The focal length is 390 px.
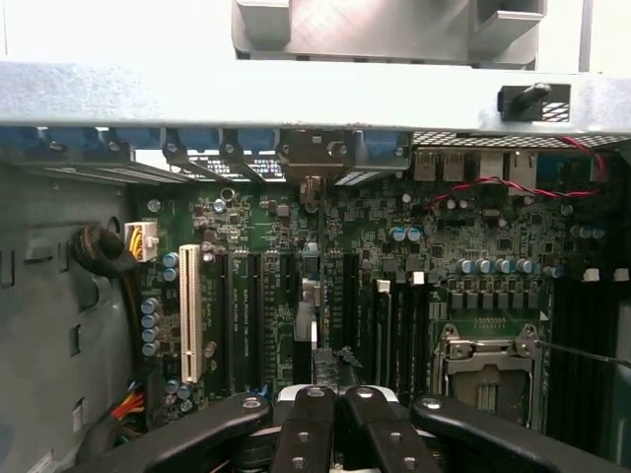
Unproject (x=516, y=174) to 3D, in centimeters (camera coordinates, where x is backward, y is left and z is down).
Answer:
(-22.4, -11.7, -3.9)

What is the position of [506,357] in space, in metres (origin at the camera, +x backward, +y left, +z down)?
(-0.258, -0.129, 0.078)

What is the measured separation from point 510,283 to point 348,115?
0.687 ft

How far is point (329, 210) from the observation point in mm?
251

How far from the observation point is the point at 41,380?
0.547ft

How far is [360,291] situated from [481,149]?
0.11m

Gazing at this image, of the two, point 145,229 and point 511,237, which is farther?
point 511,237

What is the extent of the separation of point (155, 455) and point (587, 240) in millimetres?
285

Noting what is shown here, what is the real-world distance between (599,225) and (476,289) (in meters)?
0.10

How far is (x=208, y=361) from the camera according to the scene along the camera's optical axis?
25.3cm

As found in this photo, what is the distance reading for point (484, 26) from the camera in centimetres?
24.1

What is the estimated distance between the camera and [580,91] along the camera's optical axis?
10.2cm

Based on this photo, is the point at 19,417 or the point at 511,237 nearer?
the point at 19,417

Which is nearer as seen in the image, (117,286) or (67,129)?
(67,129)

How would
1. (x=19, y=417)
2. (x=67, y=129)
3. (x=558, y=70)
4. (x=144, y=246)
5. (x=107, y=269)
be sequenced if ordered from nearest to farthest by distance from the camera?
(x=67, y=129), (x=19, y=417), (x=107, y=269), (x=144, y=246), (x=558, y=70)

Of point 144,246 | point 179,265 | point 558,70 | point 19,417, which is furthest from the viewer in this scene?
point 558,70

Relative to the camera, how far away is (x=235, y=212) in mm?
249

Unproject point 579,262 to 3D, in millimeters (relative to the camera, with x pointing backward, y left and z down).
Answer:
(-259, -178, 15)

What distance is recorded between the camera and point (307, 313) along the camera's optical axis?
193 millimetres

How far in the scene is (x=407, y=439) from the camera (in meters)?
0.08

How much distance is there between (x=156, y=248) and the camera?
0.24 m

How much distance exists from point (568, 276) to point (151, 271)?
274mm

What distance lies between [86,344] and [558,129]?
22.6 cm
